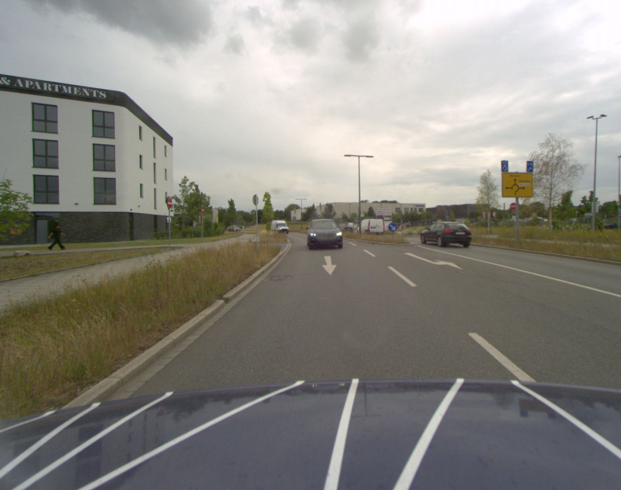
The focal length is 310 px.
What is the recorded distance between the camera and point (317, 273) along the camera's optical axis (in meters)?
9.85

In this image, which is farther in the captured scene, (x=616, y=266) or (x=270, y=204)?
(x=270, y=204)

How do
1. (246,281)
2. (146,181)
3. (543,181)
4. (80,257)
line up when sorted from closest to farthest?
(246,281) → (80,257) → (543,181) → (146,181)

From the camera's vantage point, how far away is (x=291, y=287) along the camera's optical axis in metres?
8.13

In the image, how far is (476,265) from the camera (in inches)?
398

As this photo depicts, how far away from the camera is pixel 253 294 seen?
7.55 m

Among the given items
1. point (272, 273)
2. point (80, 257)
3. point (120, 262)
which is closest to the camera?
point (272, 273)

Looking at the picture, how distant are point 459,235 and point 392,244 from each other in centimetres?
413

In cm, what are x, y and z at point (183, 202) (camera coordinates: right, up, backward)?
(-1303, 459, -3506)

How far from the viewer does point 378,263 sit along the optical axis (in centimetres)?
1131

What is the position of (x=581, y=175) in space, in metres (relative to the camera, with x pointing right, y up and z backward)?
(19.98, 5.03, -19.74)

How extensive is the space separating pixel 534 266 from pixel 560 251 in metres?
3.11

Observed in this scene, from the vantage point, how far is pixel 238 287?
7.85 metres

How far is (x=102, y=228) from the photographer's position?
32562 millimetres

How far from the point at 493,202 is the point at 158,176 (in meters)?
40.1

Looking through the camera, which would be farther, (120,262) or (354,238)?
(354,238)

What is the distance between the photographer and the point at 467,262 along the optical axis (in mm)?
10791

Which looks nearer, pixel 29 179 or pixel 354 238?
pixel 354 238

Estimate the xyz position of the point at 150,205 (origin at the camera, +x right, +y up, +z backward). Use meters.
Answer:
(-18.19, 4.74, -39.34)

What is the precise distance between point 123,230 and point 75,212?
398 cm

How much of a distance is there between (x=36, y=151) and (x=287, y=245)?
25857 millimetres

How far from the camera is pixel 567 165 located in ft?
65.3

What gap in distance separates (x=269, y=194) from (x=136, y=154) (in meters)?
15.3
